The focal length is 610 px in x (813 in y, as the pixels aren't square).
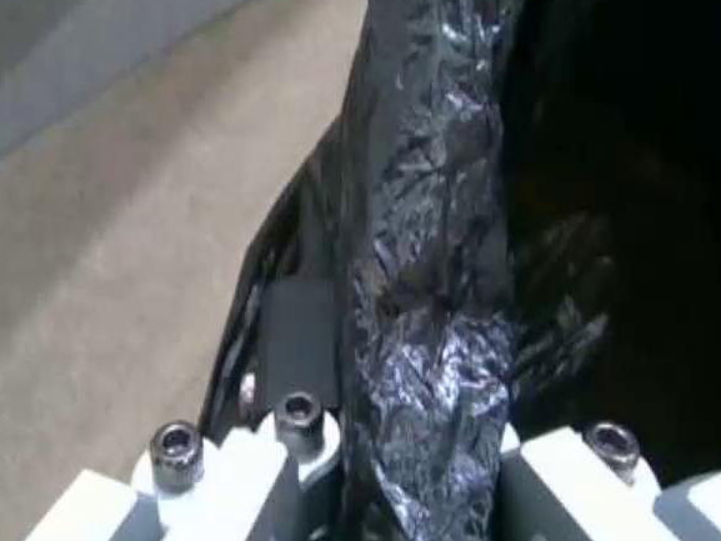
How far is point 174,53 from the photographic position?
66.1cm

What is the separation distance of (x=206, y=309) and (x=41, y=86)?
0.228 metres

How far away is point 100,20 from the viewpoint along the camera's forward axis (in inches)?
22.15

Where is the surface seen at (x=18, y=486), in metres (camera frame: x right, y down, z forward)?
(-0.244, 0.116, 0.413)

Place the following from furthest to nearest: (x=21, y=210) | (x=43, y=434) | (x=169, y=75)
(x=169, y=75)
(x=21, y=210)
(x=43, y=434)

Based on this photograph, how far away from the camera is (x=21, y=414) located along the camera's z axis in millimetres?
440

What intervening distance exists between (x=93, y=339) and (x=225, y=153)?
204 millimetres

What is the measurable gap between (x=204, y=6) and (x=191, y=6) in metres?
0.019

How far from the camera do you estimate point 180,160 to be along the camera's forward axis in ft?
1.959

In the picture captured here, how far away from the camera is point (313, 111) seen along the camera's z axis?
0.669 metres

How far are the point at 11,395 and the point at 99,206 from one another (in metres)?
0.159

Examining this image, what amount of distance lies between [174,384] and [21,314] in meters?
0.135

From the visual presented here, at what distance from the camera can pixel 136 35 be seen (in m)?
0.609

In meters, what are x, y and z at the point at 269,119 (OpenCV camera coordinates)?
(-0.099, -0.123, 0.652)

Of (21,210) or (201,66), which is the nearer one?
(21,210)

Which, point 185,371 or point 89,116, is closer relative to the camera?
point 185,371

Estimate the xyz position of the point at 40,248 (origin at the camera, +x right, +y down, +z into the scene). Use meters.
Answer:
(-0.283, -0.015, 0.514)

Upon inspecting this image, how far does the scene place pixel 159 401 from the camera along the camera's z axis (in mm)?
471

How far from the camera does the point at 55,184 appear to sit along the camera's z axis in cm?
55.0

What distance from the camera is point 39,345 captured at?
46.8 cm

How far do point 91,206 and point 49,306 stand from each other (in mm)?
91

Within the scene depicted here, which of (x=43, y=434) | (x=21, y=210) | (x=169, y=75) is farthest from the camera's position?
(x=169, y=75)
